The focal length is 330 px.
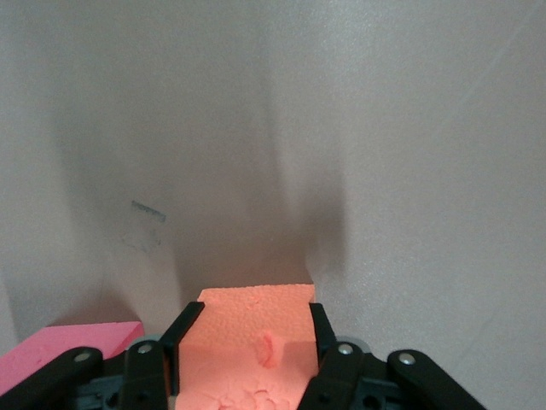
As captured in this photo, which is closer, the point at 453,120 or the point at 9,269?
the point at 453,120

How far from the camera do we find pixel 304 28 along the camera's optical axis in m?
0.157

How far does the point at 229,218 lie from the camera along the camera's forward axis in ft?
0.566

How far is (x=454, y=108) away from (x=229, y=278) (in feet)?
0.465

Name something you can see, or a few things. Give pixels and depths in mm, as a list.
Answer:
- orange cube (249, 341): 129 mm

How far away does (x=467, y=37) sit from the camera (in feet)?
0.502

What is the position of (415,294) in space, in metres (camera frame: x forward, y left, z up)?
(0.173, -0.073, -0.045)

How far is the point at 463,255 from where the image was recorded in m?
0.168

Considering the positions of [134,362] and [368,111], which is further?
[368,111]

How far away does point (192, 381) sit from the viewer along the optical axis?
4.92 inches

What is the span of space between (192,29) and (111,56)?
0.043 m

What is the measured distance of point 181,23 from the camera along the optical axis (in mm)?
159

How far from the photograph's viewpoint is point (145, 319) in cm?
18.4

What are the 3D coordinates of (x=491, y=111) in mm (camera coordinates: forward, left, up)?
(157, -104, 47)

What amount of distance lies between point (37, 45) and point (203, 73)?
85 mm

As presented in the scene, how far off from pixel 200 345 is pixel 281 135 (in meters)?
0.102

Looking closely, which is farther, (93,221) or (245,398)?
(93,221)

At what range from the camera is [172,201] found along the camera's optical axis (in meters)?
0.173
